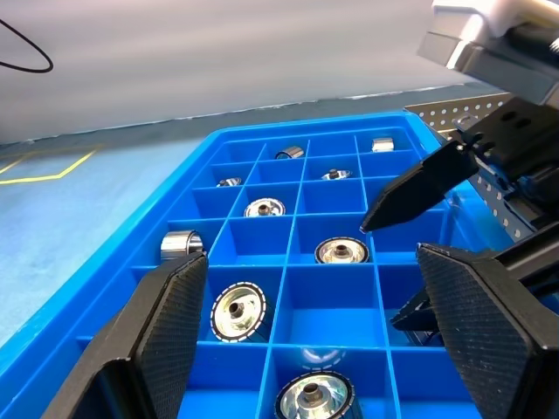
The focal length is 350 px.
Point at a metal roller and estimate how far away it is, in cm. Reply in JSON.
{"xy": [323, 394], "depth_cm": 14.9}
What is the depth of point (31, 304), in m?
0.285
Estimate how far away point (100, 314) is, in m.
0.189
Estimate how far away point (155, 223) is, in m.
0.257
